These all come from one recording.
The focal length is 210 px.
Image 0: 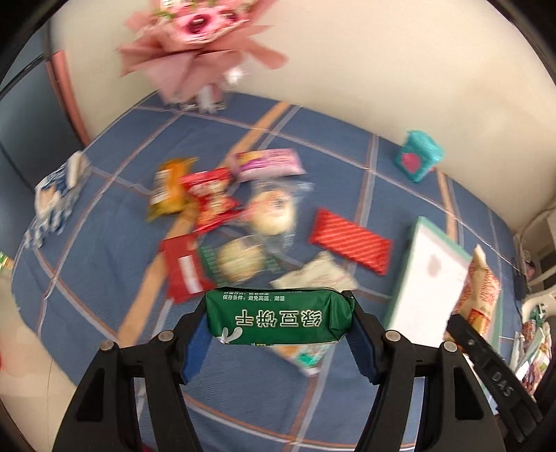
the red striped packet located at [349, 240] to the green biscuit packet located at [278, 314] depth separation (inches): 8
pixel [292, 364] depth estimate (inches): 8
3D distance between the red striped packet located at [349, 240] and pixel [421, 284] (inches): 5
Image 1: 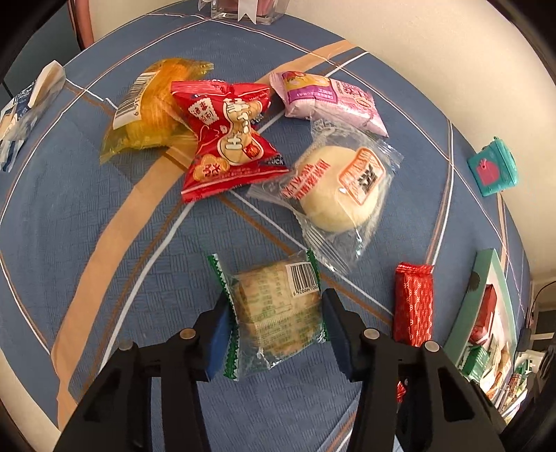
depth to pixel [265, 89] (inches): 5
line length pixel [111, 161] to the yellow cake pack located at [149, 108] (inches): 2
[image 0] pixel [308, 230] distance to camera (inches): 11
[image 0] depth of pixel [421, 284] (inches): 10
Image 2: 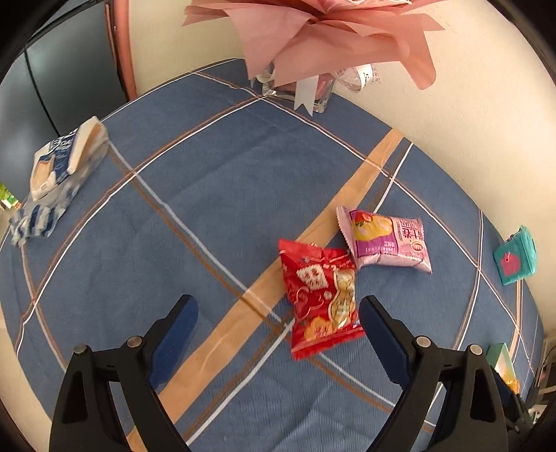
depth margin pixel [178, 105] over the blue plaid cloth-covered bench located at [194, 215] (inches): 3
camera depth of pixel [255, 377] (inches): 5
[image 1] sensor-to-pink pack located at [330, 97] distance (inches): 5
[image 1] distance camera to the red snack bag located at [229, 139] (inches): 4
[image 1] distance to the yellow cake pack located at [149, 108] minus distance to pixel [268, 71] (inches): -3
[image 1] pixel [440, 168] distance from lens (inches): 8
